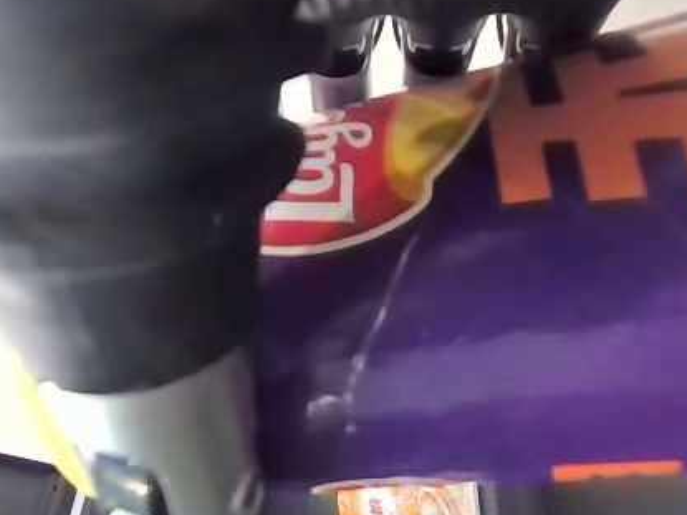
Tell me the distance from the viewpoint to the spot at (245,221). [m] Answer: ~0.060 metres
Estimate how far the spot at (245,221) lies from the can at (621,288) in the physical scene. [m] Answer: ~0.054 metres
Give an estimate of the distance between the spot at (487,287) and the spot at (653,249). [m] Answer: ~0.024 metres
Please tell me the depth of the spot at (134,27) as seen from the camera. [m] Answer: ~0.041 metres
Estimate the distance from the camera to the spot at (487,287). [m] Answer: ~0.077 metres
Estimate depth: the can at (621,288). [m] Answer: ~0.072 metres
